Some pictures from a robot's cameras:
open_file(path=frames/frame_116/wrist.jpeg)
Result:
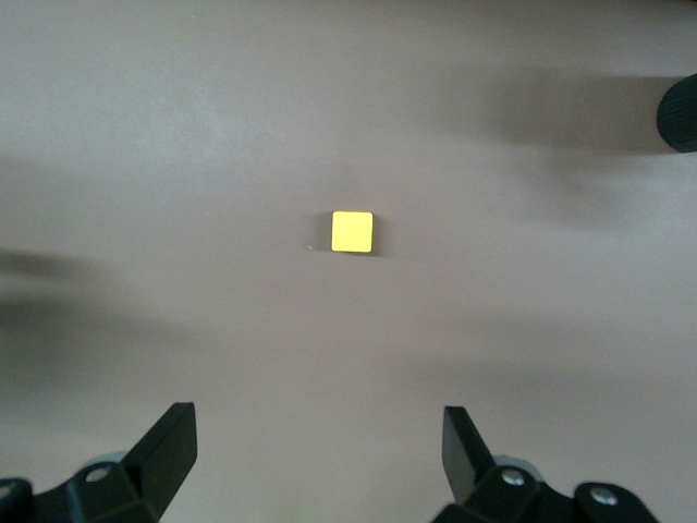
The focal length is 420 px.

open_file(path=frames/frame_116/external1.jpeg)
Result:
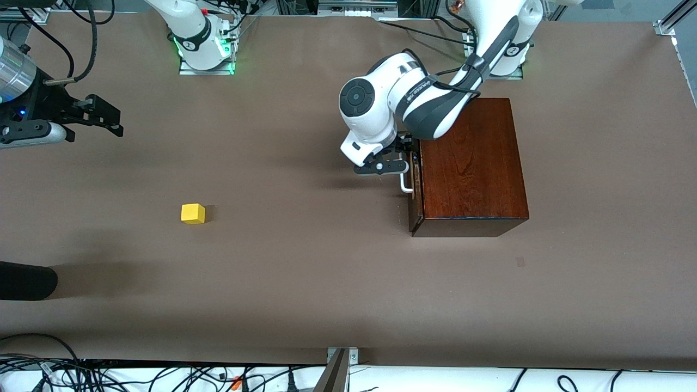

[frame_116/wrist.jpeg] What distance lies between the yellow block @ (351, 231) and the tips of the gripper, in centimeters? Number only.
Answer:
37.8
